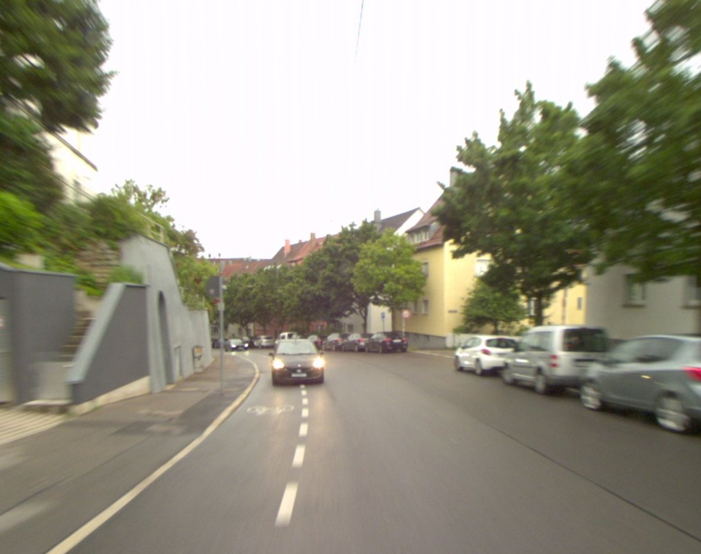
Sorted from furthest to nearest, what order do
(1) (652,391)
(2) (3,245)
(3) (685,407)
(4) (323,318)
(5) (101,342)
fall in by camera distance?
(4) (323,318)
(5) (101,342)
(2) (3,245)
(1) (652,391)
(3) (685,407)

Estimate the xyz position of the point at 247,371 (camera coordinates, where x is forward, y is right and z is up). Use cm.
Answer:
(2323, -451, -414)

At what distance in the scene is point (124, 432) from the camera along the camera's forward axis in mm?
8972

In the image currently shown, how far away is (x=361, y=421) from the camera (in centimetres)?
1022

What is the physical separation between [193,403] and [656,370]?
9594mm

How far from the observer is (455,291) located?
3908 cm

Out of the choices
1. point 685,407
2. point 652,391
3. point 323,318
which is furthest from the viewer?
point 323,318

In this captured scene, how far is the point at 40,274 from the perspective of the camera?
455 inches

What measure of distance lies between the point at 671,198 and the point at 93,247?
13.8 m

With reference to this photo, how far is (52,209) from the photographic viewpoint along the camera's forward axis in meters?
13.7

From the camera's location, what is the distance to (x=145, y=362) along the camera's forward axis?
44.1 feet

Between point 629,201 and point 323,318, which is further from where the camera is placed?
point 323,318

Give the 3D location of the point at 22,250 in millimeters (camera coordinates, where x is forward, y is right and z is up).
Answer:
(10799, -6510, 477)

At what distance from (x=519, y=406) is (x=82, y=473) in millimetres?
9117

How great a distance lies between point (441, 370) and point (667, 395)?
1402cm

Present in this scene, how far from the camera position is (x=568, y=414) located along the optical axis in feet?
36.7

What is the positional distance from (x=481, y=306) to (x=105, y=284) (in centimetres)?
2731

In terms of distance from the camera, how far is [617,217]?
14779 millimetres

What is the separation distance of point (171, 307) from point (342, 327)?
3795 centimetres

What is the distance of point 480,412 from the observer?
429 inches

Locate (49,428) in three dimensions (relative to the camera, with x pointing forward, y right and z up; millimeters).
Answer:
(9150, -5273, -2649)

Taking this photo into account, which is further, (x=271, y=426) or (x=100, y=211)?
(x=100, y=211)

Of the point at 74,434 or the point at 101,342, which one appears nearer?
the point at 74,434
